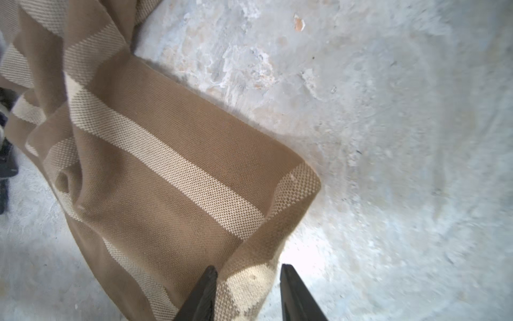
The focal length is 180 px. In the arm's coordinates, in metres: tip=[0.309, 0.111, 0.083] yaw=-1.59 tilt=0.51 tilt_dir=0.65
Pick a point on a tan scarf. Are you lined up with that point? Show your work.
Tan scarf: pixel (180, 192)
Spot straight below the gripper: (278, 219)
Error right in the picture ≈ -0.095 m
Error up in the picture ≈ 0.018 m
Picture right, in the arm's axes = (cos(yaw), sin(yaw)) = (cos(-1.59), sin(-1.59)) = (-0.019, -1.000)
Picture up, in the arm's axes = (-sin(yaw), cos(yaw)) = (1.000, -0.019)
Move = error right × picture right + error up × picture up = -0.095 × (-0.019, -1.000) + 0.018 × (1.000, -0.019) = (0.020, 0.095) m
Goal = tip + move = (0.309, 0.111) + (0.020, 0.095) = (0.329, 0.206) m
Distance to move = √(0.020² + 0.095²) = 0.097 m
Lined up (within 0.02 m)? 0.097 ≥ 0.02, so no
